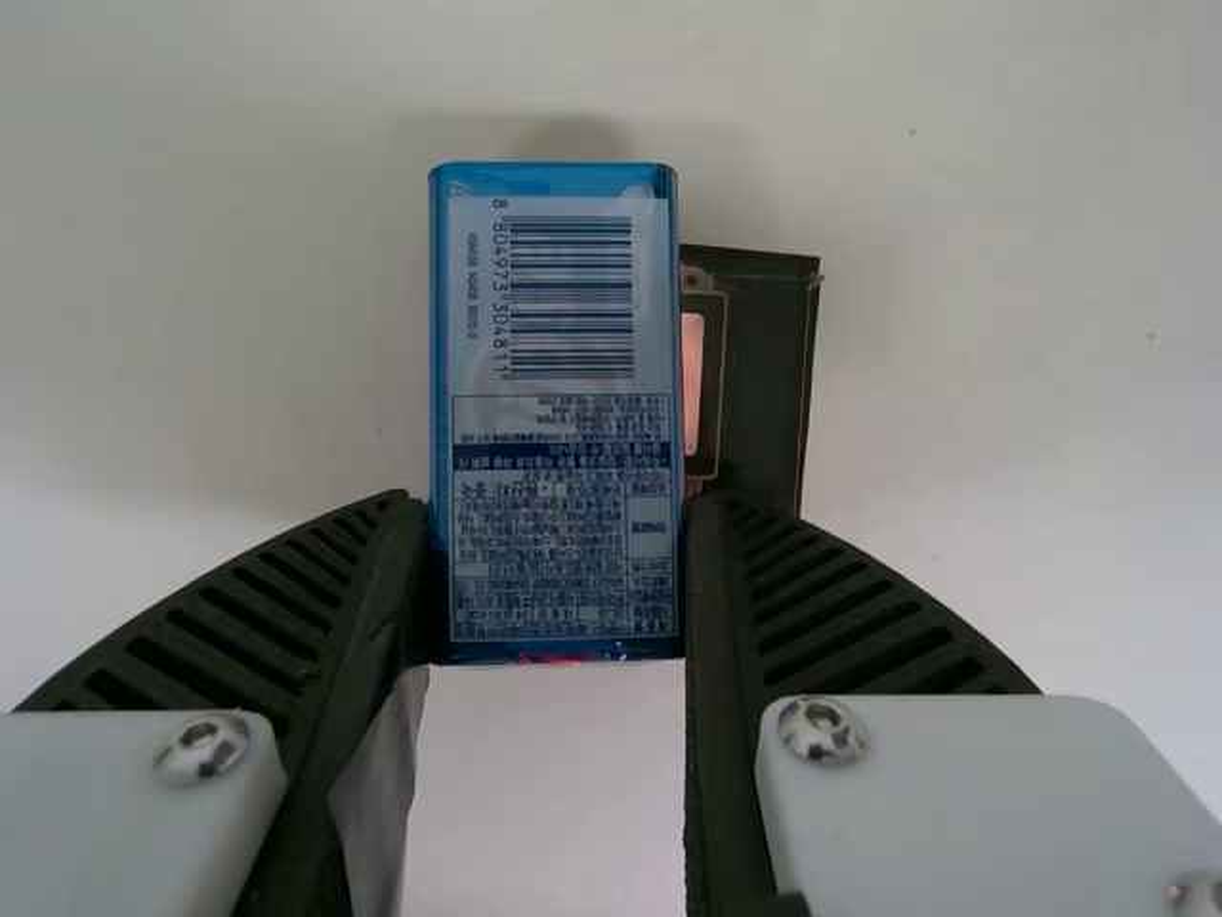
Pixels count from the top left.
Operator: I'm curious how long the blue box is. A rough figure will do.
Robot: 77 mm
Operator: How wide should I open the fingers to get around the blue box? A rough figure will do.
Robot: 39 mm
Operator: depth of the barcode
A rough figure will do.
Robot: 115 mm
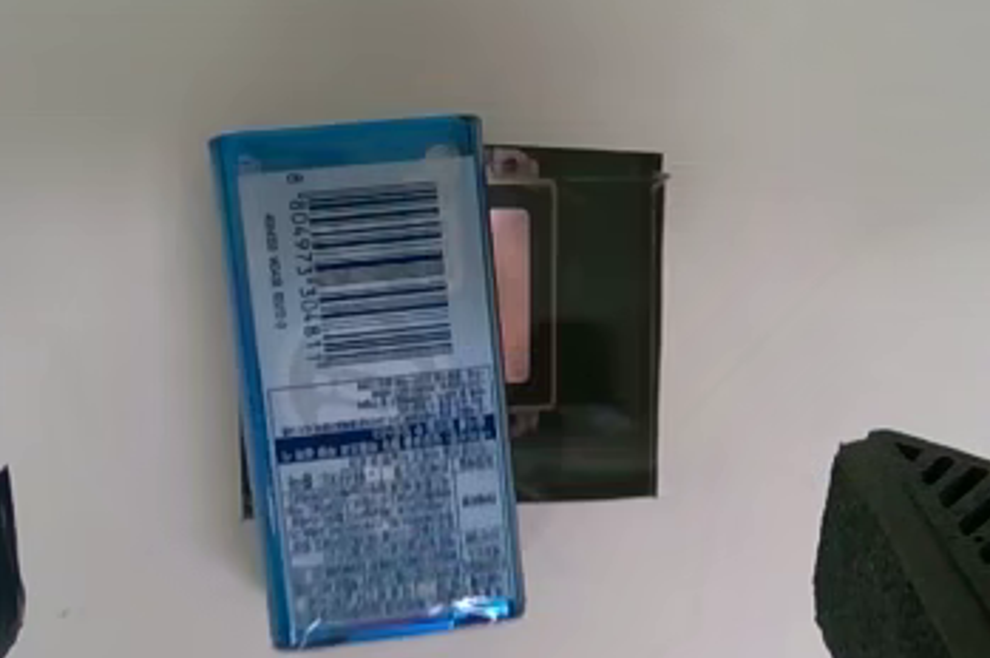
Operator: depth of the blue box
A rough figure will do.
Robot: 160 mm
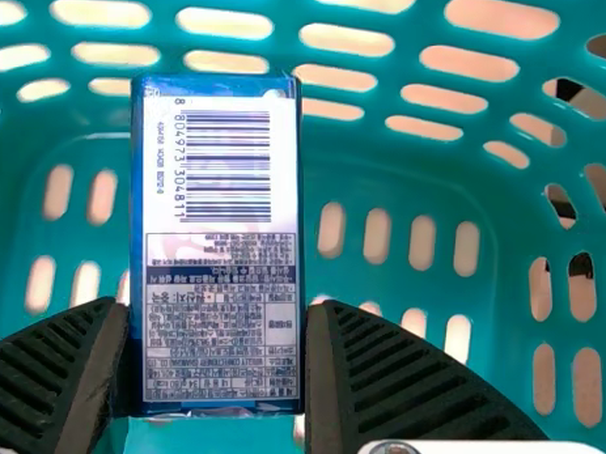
Operator: depth of the white barcode label
A rough figure will do.
Robot: 117 mm
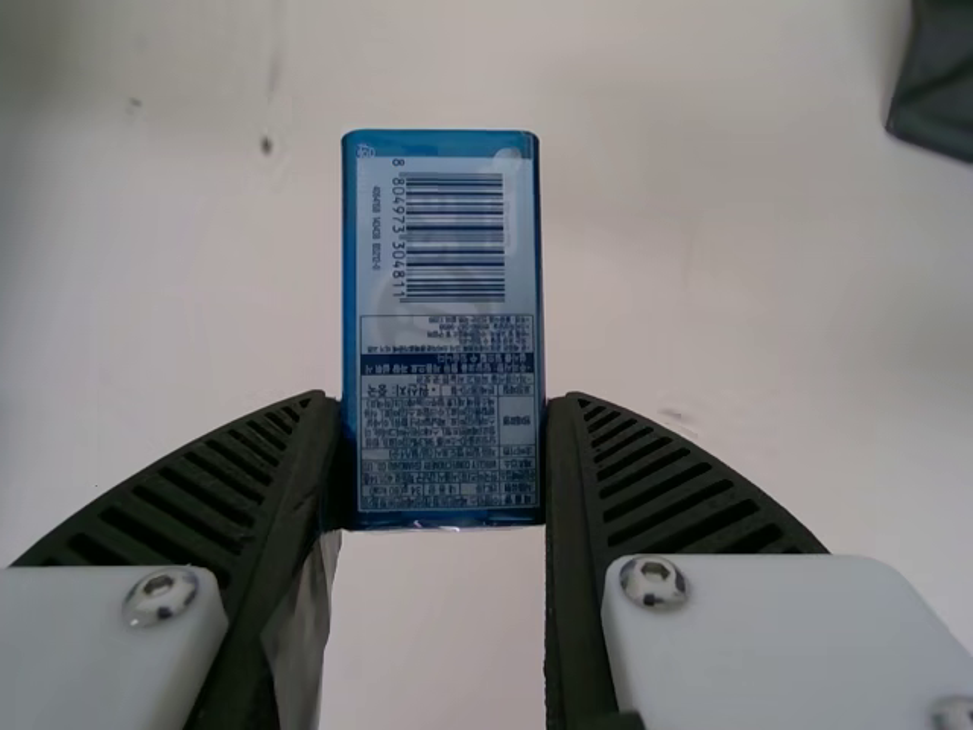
Operator: depth of the blue box
A rough figure will do.
Robot: 117 mm
